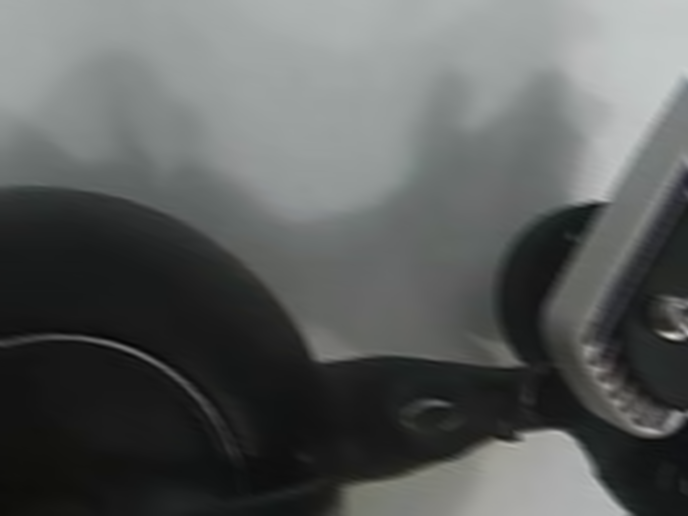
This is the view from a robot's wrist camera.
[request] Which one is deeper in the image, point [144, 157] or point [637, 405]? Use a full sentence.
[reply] Comparing point [637, 405] with point [144, 157], the object at greater depth is point [144, 157].
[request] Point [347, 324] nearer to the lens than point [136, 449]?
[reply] no
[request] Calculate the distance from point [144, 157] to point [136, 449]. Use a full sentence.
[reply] Measured in 3D, the distance from point [144, 157] to point [136, 449] is 11.3 centimetres.
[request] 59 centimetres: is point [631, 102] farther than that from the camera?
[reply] no
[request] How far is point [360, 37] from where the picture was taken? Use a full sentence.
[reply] From where the picture was taken, point [360, 37] is about 38.6 centimetres away.
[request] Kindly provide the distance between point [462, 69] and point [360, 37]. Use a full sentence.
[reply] The distance separating point [462, 69] and point [360, 37] is roughly 2.7 centimetres.
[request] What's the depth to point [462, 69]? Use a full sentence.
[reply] From where the picture was taken, point [462, 69] is about 39.4 centimetres away.
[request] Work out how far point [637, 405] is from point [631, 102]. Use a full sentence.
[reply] The segment joining point [637, 405] and point [631, 102] has a length of 19.6 centimetres.
